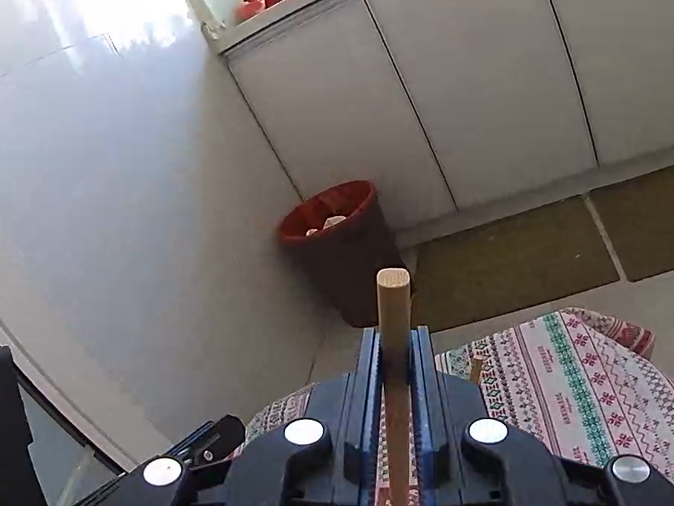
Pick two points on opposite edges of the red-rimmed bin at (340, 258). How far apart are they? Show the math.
True span ≈ 22.8 cm
Edge pixels: (314, 283), (387, 223)
Apparent span = √((387 − 314)² + (283 − 223)²) = 94 px
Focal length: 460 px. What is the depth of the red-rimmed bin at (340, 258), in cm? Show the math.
Depth = focal length × true span ÷ apparent span = 460 × 22.8 ÷ 94 = 111.6 cm
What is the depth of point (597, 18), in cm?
91.3
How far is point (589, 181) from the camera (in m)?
1.16
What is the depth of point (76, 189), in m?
0.59
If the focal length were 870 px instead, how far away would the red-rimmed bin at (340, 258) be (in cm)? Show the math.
Depth = focal length × true span ÷ apparent span = 870 × 22.8 ÷ 94 = 211.0 cm
